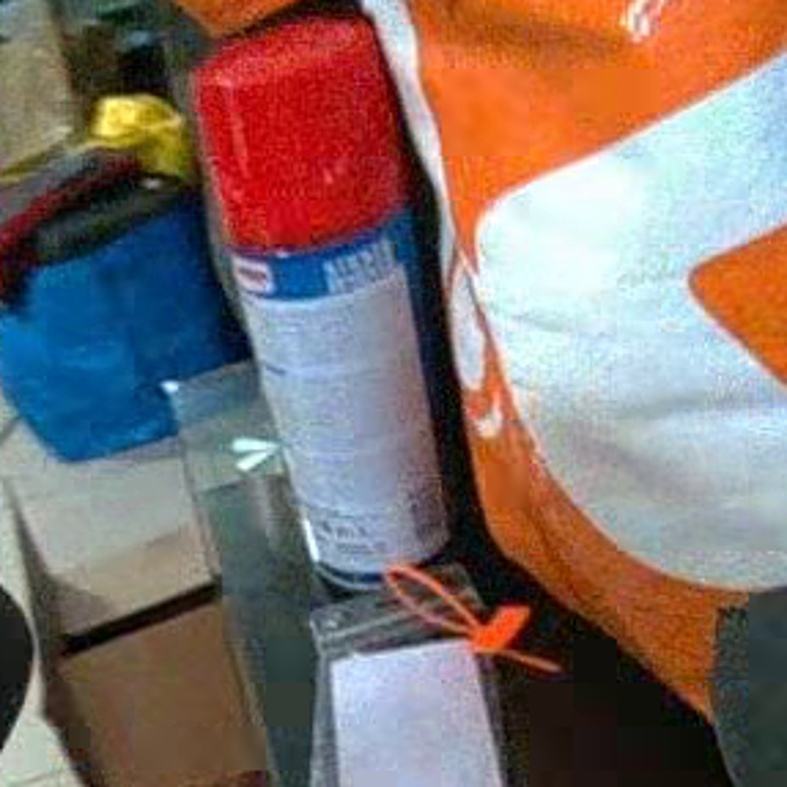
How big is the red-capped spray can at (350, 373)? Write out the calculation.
Physical size ≈ 19.0 cm
Edges: (279, 28), (390, 562)
Apparent size = √((390 − 279)² + (562 − 28)²) = 545 px
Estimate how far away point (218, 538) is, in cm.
49.2
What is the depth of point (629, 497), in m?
0.28
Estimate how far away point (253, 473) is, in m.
0.52
